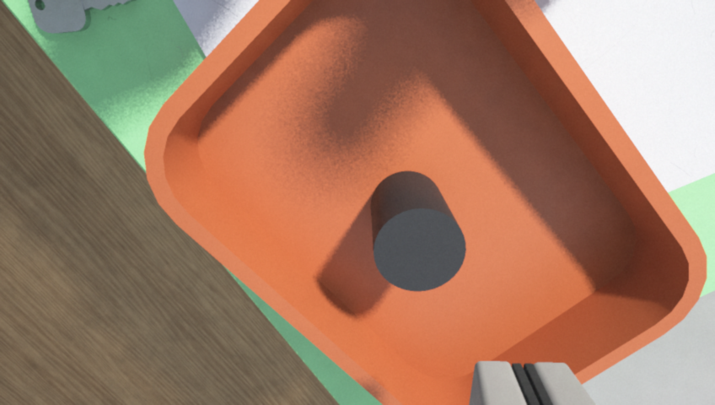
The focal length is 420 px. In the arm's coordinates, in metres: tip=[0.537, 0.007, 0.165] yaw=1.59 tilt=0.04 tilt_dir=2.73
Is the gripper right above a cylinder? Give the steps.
Cylinder: pixel (415, 233)
Spot straight below the gripper: (440, 227)
Offset right in the picture ≈ -0.020 m
Offset up in the picture ≈ 0.017 m
Picture right, in the arm's axes = (cos(yaw), sin(yaw)) = (cos(1.59), sin(1.59)) = (-0.019, 1.000)
Picture up, in the arm's axes = (-sin(yaw), cos(yaw)) = (-1.000, -0.019)
Move = offset right × picture right + offset up × picture up = -0.020 × (-0.019, 1.000) + 0.017 × (-1.000, -0.019) = (-0.017, -0.020) m
Target = tip + move = (0.537, 0.007) + (-0.017, -0.020) = (0.520, -0.013) m
Distance to move = √((-0.017)² + (-0.020)²) = 0.026 m
Lined up (within 0.02 m)? 0.026 ≥ 0.02, so no
